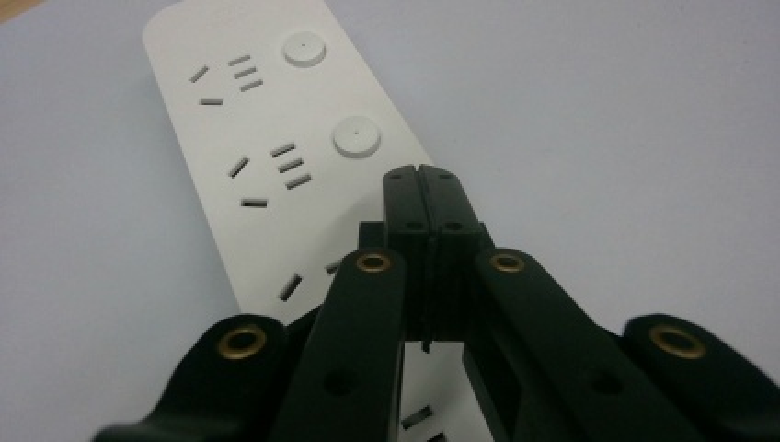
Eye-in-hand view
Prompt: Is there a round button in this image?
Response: Yes.

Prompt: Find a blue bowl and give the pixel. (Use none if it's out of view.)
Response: none

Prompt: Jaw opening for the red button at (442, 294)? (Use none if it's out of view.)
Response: none

